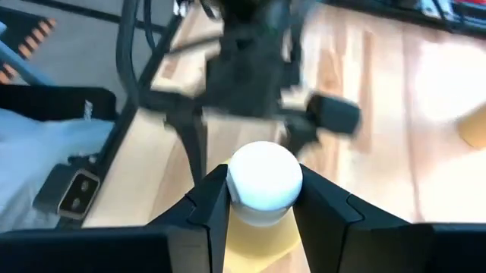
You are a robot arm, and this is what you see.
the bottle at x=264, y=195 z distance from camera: 8.6 cm
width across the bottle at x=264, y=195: 2.7 cm
